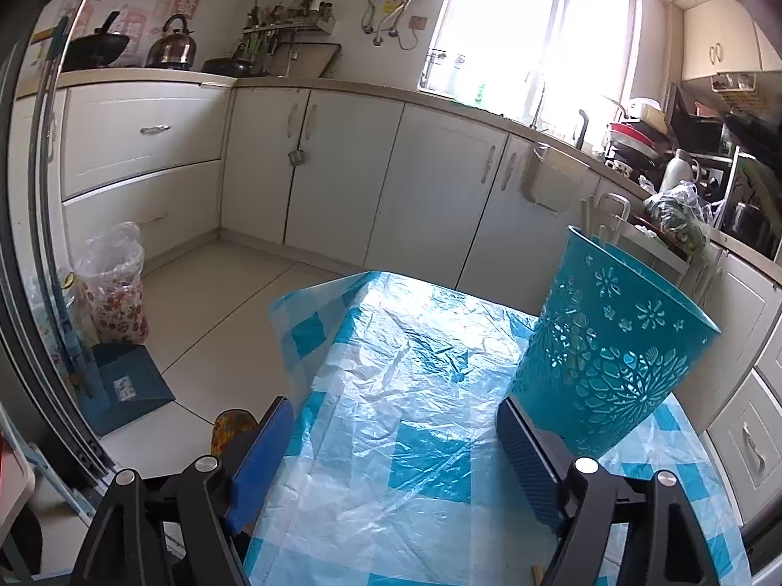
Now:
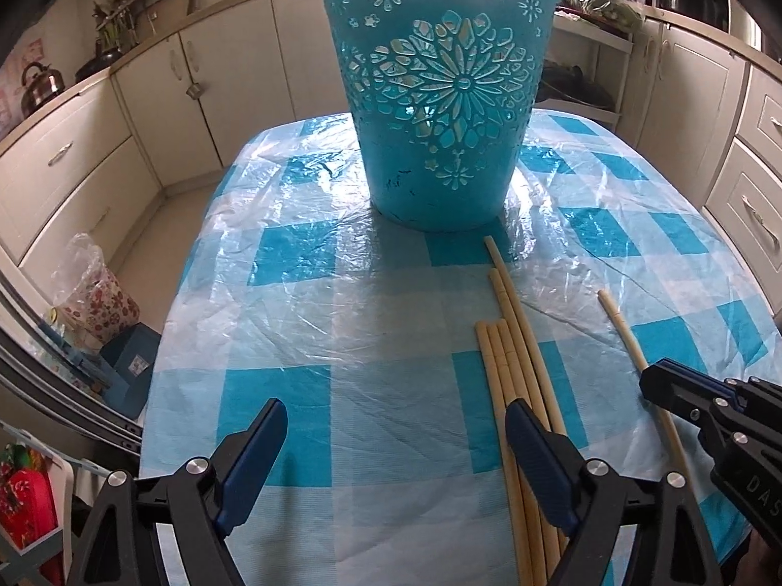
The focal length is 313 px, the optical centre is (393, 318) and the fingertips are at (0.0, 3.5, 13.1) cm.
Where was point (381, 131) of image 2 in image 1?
[559, 398]
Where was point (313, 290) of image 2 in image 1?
[452, 513]
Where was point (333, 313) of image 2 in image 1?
[470, 540]
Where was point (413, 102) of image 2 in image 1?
[606, 398]
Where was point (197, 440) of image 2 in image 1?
out of view
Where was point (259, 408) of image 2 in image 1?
out of view
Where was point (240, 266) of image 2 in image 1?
[380, 459]
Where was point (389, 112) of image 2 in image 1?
[582, 395]
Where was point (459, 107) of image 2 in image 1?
[628, 411]
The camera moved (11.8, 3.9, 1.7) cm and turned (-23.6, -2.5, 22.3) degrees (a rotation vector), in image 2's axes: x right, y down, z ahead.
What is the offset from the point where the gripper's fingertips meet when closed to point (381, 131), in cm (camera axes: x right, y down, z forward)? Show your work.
In image 1: (559, 398)
Lens distortion: too large to triangulate
Estimated depth ≈ 14.7 cm
Right of the camera ≈ -0.6 cm
Down from the camera ≈ -10.1 cm
From the fingertips = (right, down, depth) − fingertips = (-0.6, -10.1, 14.7) − (0.0, 3.5, 13.1) = (-0.6, -13.6, 1.6) cm
Between the fingers? no
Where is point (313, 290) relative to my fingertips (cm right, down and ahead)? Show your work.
In image 1: (452, 513)
Lens distortion: too large to triangulate
Estimated depth ≈ 17.0 cm
Right of the camera ≈ -4.5 cm
Down from the camera ≈ -1.6 cm
From the fingertips = (right, down, depth) − fingertips = (-4.5, -1.6, 17.0) − (0.0, 3.5, 13.1) = (-4.5, -5.1, 3.9) cm
Between the fingers? no
